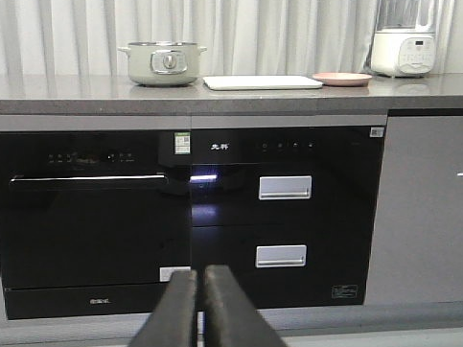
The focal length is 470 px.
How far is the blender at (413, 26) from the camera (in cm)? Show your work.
Actual span ≈ 21.9 cm
Edge pixels: (376, 25), (435, 28)
Span in the image = √((435 − 376)² + (28 − 25)²) = 59 px
Depth = focal length × actual span ÷ span in the image = 470 × 21.9 ÷ 59 = 174.5 cm
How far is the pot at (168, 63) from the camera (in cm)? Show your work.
Actual span ≈ 23.3 cm
Edge pixels: (127, 63), (197, 63)
Span in the image = 197 − 127 = 70 px
Depth = focal length × actual span ÷ span in the image = 470 × 23.3 ÷ 70 = 156.4 cm
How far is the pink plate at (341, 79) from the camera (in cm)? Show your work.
Actual span ≈ 17.1 cm
Edge pixels: (315, 79), (368, 79)
Span in the image = 368 − 315 = 53 px
Depth = focal length × actual span ÷ span in the image = 470 × 17.1 ÷ 53 = 151.6 cm
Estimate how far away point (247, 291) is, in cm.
159.5
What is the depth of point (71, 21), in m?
1.878
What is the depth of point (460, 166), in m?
1.500
